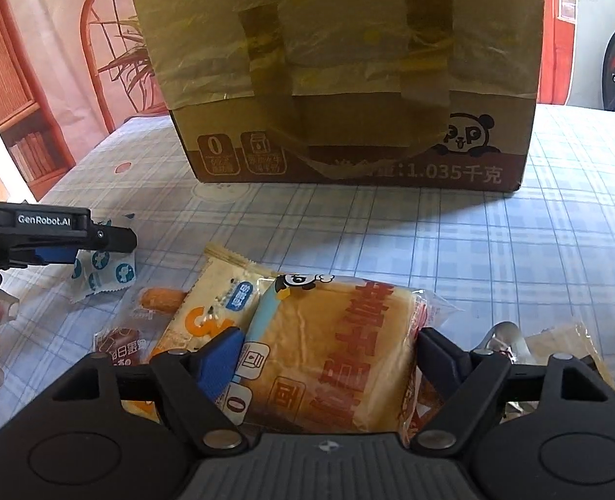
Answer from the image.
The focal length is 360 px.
Prompt: Guess how far the point at 215,306 is from the lens. Answer in centimeters.
Response: 18.2 centimetres

Prompt: How big is the depth gap between the white-and-blue packet at 105,272 and point 220,288? Answer in centimeters.
Response: 6.3 centimetres

Prompt: Distance from camera to point 84,262 minus distance to the taped cardboard box at 347,57: what is it? Answer in centimeters.
Response: 4.0 centimetres

Prompt: Depth check: which is nearer the camera, the checked table at 576,238 or the big orange bread pack at 332,350?
Response: The big orange bread pack

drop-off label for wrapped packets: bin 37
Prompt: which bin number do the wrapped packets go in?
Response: they go in bin 37.

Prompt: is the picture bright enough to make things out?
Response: yes, the lighting is even and bright enough to see the objects clearly.

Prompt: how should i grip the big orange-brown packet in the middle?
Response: gently by both sides, without crushing it

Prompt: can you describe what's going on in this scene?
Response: several wrapped packets are lying on a pale, lined table surface, with black gripper parts around the big orange-brown one at the front. a brown box with tape on it stands behind them, and there's some reddish furniture in the background.

